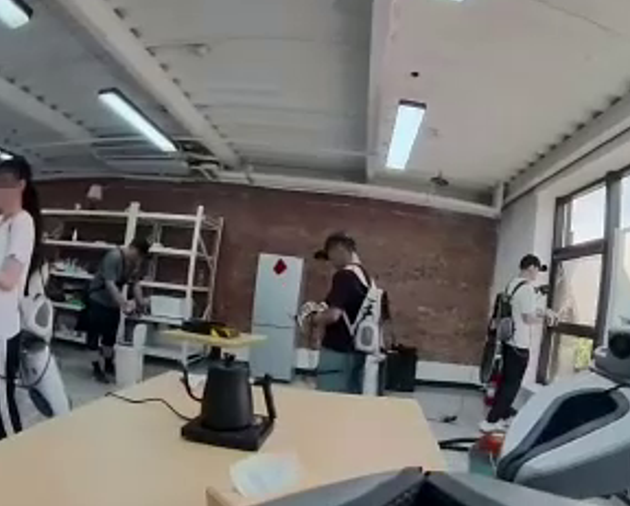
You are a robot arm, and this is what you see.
camera proximity the point at (464, 417) vs the point at (504, 189) = the point at (464, 417)
camera proximity the point at (138, 115) vs the point at (235, 318) = the point at (138, 115)
camera proximity the point at (475, 371) vs the point at (241, 93) = the point at (241, 93)
lens-to-point at (537, 58) distance = 1.75 meters
point-to-point distance the point at (235, 318)–the point at (241, 93) = 2.77 meters
d(the point at (475, 371), the point at (504, 189)) = 2.56 meters
3D distance between the point at (537, 58) and the point at (138, 115) = 3.19 meters
